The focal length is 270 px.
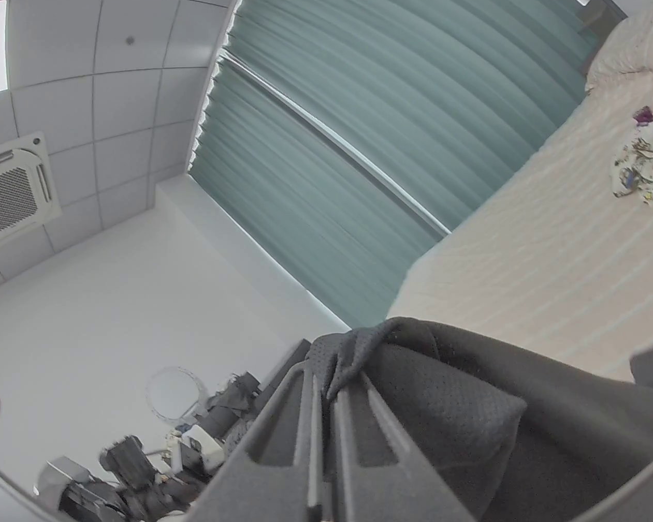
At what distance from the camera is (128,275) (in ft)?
7.86

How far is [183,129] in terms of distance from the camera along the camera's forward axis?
8.058ft

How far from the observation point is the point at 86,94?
127.9 cm

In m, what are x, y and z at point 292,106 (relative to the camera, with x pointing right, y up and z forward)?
(-0.273, 1.253, 1.959)

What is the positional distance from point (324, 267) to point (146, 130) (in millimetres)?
2234

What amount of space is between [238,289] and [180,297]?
604 mm

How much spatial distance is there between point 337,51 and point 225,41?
119.2 cm

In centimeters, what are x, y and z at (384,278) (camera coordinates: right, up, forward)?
(53.5, -16.3, 246.9)

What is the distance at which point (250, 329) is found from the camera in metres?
2.66

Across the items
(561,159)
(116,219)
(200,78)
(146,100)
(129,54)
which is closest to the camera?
(561,159)

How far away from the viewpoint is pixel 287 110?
2.02m

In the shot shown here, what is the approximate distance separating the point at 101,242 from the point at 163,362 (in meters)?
1.51

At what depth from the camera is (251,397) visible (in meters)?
2.10

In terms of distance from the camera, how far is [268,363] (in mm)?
2569

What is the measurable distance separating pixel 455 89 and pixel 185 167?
120.47 inches

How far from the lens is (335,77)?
1.70 m

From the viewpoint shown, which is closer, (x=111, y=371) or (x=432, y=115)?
(x=432, y=115)

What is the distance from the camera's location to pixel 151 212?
9.364 feet

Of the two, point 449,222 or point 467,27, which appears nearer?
point 467,27

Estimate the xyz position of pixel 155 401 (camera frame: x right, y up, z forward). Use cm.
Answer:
(-145.6, -126.1, 197.4)

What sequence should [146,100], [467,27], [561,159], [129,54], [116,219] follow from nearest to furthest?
1. [561,159]
2. [467,27]
3. [129,54]
4. [146,100]
5. [116,219]

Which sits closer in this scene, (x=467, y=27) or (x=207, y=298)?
(x=467, y=27)

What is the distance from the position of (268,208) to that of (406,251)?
1436mm
